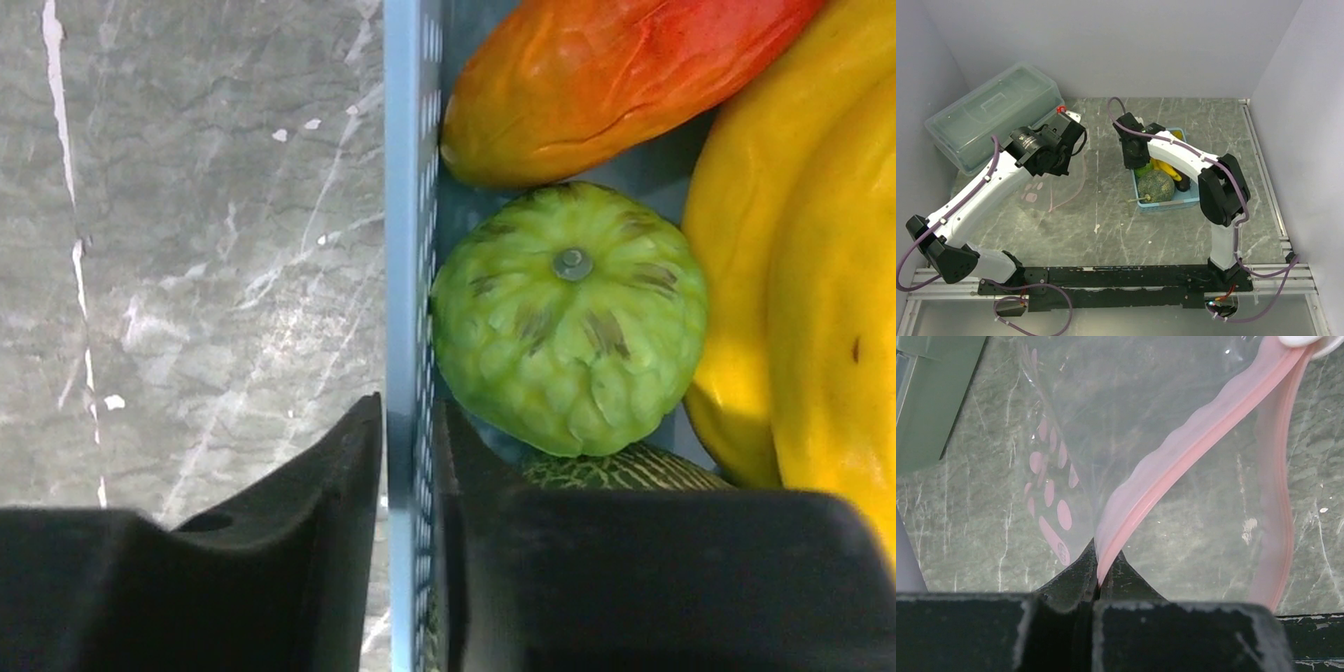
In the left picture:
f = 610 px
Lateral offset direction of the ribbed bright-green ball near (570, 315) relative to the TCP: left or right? right
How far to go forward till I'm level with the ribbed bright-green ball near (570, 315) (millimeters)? 14
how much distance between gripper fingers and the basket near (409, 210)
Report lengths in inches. 2.1
